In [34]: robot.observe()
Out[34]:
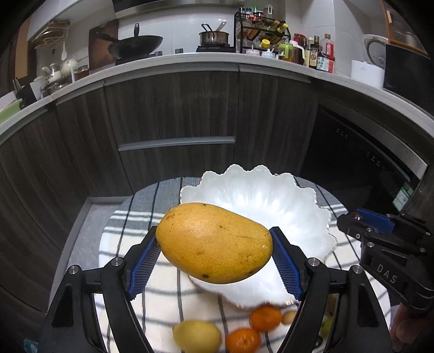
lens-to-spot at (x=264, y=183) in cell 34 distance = 14.0 inches.
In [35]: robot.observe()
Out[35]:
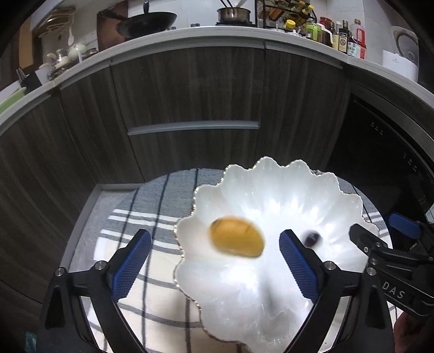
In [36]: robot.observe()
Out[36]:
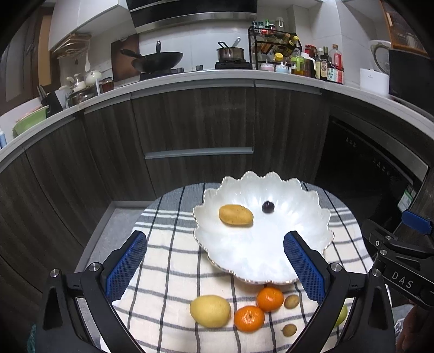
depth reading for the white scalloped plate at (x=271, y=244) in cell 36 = 12.4 inches.
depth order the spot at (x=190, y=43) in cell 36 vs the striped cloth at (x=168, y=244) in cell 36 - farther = The spot at (x=190, y=43) in cell 36.
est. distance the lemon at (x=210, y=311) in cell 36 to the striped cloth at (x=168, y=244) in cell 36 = 7.3 inches.
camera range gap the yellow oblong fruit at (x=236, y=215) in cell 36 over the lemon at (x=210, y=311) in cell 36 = 6.5 inches.
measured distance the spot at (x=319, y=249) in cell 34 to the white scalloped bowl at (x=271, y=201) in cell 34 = 6.0 inches.
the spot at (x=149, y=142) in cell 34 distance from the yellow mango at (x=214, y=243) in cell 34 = 29.6 inches.
